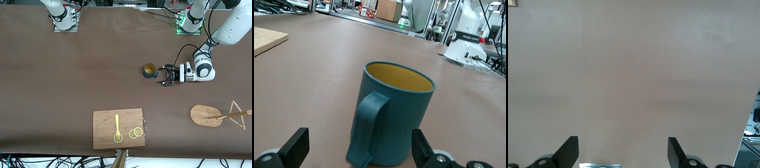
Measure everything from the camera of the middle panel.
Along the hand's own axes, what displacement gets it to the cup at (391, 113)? Right by 0.028 m, up by 0.020 m, back by 0.005 m
